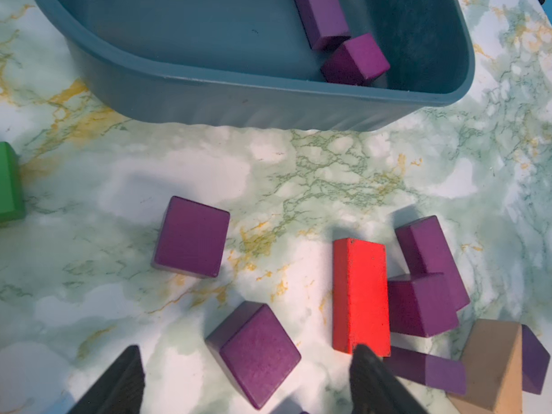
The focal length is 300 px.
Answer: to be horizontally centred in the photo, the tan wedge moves left.
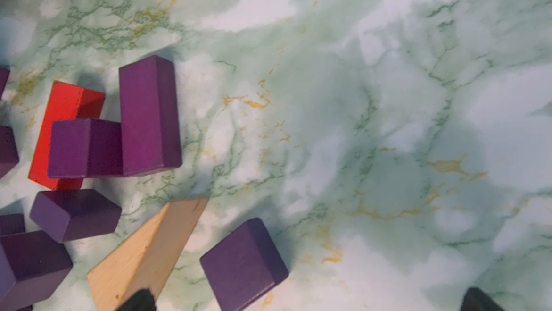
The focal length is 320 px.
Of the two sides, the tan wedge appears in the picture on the left.
